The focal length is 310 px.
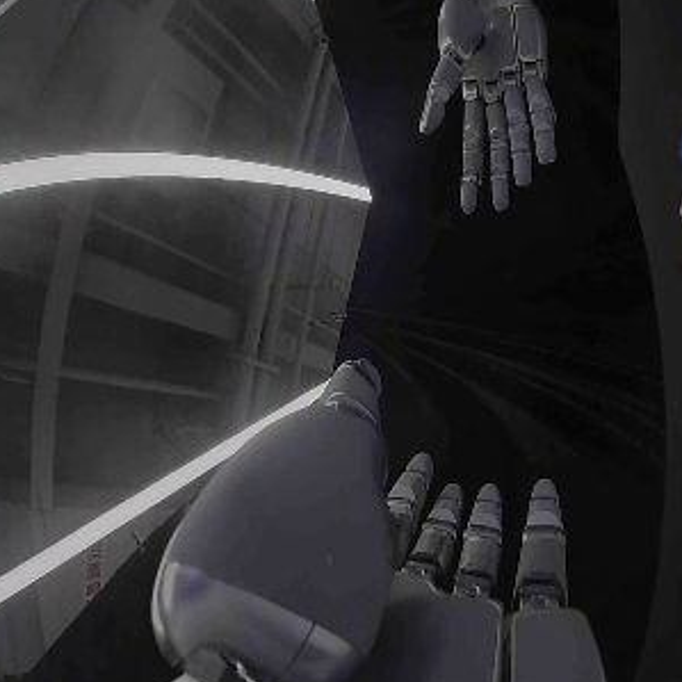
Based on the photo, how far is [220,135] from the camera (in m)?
2.26

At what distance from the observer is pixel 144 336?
1.95m

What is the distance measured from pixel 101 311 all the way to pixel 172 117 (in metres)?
1.23

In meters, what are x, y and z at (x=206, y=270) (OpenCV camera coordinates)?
(-1.014, -0.445, 2.246)

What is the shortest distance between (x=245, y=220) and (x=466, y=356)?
2049 millimetres

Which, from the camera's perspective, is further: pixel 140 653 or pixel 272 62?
pixel 272 62

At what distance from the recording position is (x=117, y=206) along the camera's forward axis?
172.2cm

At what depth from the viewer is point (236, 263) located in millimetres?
2425

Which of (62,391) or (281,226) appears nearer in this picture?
(62,391)

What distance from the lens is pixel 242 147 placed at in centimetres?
242.7

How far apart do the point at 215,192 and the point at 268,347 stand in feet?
3.47

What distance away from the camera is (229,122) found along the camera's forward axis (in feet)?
7.57

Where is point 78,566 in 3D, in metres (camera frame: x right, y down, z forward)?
(-1.874, 1.214, 1.498)

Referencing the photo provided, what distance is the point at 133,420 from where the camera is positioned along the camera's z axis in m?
1.97

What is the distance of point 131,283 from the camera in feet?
5.71

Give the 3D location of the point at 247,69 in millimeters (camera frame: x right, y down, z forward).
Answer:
(-816, -1952, 2370)

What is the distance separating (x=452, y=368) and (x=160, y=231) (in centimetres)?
202.1

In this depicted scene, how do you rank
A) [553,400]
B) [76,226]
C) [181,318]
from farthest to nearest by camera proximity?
[181,318], [76,226], [553,400]

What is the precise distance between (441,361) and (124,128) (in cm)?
226.0

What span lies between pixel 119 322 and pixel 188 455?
975 millimetres

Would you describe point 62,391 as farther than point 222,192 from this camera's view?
No

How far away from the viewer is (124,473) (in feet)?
6.29

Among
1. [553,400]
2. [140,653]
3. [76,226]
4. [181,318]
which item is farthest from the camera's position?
[181,318]
